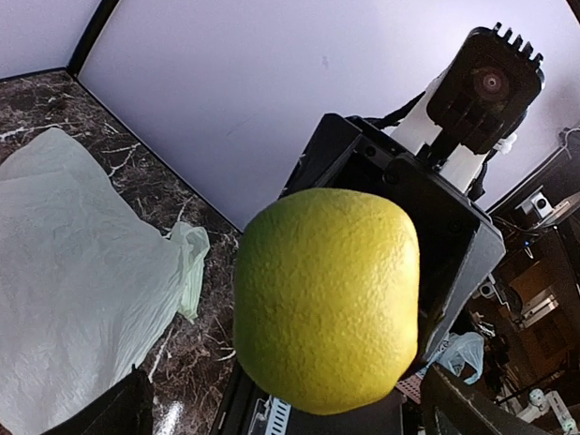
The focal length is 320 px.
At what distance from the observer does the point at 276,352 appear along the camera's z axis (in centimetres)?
7.2

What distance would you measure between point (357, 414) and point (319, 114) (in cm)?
64.1

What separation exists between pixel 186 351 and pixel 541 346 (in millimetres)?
4084

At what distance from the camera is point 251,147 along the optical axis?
2.302 ft

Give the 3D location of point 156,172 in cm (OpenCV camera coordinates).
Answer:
(-28.3, -9.4, 63.6)

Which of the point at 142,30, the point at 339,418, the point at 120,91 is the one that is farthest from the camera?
the point at 120,91

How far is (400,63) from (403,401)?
32.52 inches

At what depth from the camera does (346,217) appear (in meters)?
0.077

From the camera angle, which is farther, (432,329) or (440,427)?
(432,329)

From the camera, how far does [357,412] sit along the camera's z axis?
0.591 m

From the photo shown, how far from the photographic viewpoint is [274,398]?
1.572 ft

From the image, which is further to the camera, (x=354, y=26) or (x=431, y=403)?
(x=354, y=26)

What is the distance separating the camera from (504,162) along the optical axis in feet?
2.111

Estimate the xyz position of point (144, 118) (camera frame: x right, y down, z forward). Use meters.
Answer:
(-0.353, -0.242, 0.704)

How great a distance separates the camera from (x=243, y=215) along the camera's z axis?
0.778m

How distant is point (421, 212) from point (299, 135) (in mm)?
550

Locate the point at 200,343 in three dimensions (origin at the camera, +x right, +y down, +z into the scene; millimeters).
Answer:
(-138, 195, 457)

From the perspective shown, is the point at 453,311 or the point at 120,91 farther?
the point at 120,91

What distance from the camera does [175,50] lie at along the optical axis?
624 mm

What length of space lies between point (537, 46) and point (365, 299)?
2.504 feet

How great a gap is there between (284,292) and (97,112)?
2.381ft

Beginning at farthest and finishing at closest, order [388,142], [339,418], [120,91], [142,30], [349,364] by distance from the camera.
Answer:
[120,91] > [142,30] > [339,418] > [388,142] > [349,364]

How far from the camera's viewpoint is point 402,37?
21.54 inches
